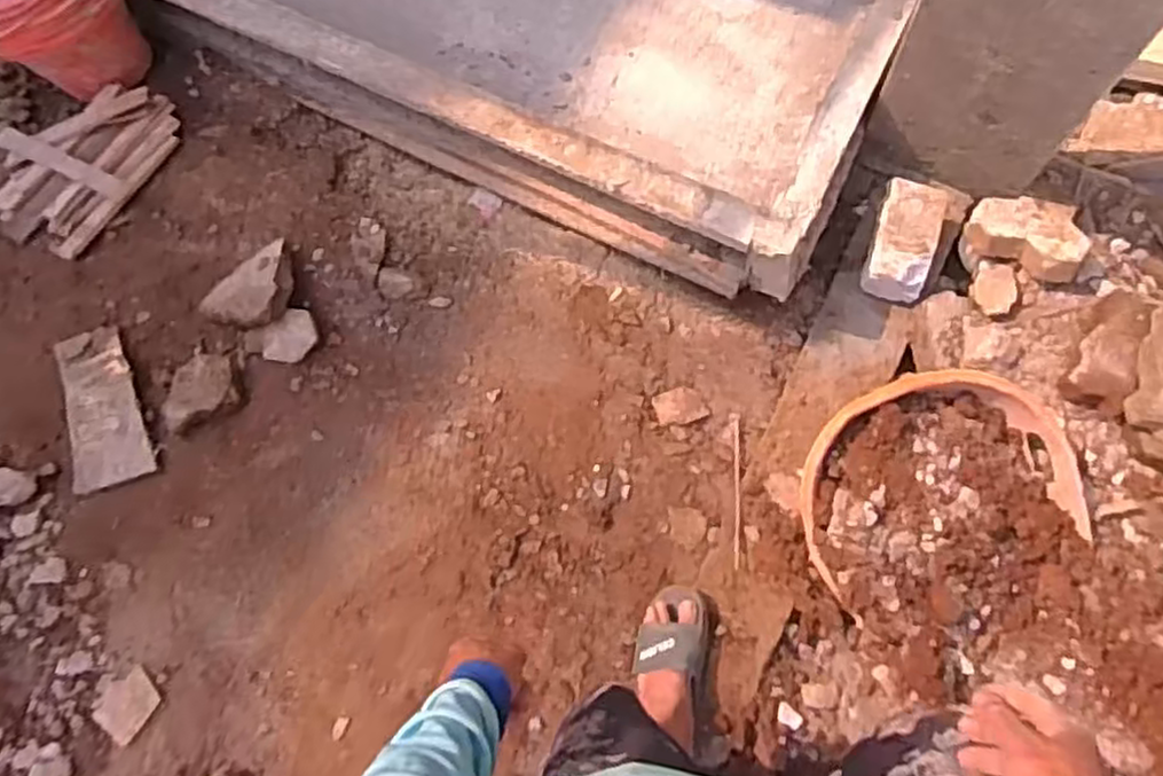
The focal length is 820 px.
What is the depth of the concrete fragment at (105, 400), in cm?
145.1
